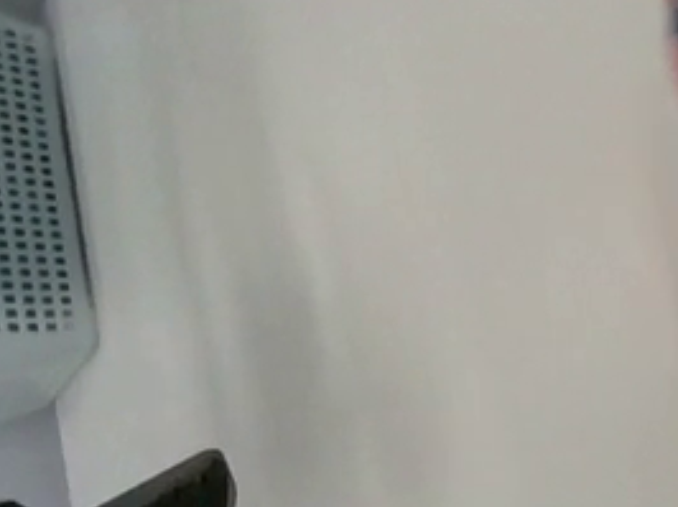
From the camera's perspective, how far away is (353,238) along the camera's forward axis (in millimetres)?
436

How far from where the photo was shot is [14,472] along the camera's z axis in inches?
37.41

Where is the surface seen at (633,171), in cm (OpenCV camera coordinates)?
(8.7, -2.5, 28.9)

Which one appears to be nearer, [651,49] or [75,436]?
[651,49]

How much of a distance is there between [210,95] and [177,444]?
0.741 ft

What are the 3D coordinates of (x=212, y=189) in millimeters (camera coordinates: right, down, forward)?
(-67, -35, 579)

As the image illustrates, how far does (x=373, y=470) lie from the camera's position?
433 mm

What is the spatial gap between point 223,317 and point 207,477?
44.0 cm

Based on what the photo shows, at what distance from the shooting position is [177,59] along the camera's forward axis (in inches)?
24.43

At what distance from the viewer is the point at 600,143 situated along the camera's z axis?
301 mm

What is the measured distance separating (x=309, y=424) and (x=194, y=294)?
15.7cm

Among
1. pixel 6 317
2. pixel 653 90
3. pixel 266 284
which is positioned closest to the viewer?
pixel 653 90

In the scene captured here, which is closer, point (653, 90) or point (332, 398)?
point (653, 90)

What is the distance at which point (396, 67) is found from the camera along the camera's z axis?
402 millimetres

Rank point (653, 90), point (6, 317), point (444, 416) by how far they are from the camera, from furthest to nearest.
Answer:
point (6, 317) > point (444, 416) > point (653, 90)

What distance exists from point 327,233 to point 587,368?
0.175 m

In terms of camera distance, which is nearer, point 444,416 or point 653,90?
point 653,90

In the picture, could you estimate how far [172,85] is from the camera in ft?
2.071

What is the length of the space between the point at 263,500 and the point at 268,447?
0.113ft

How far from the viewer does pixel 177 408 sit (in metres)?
0.655

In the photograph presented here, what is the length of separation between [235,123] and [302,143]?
7.8cm

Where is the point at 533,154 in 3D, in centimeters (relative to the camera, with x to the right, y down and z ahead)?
(6.5, -3.3, 32.9)

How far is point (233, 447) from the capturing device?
1.876 ft
